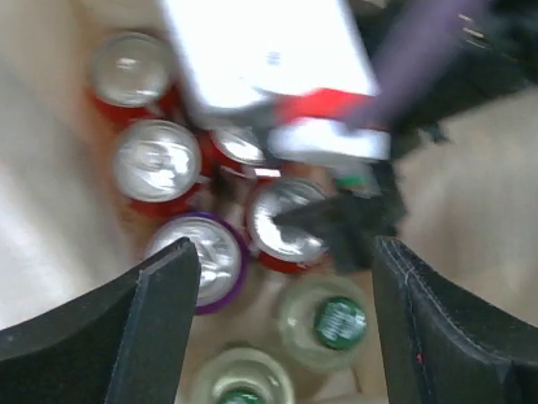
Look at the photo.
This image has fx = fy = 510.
Question: How much space is there between your fingertips and the purple can seen at [218, 243]? Use a full sentence.
Answer: The gap from the gripper tips to the purple can seen at [218, 243] is around 17.3 centimetres.

Question: Robot hand: nearer to the bottle seen at [242, 391] or to the red can seen at [285, 250]? Use a full sentence.
Answer: Comparing the bottle seen at [242, 391] with the red can seen at [285, 250], the fingertips are nearer to the bottle.

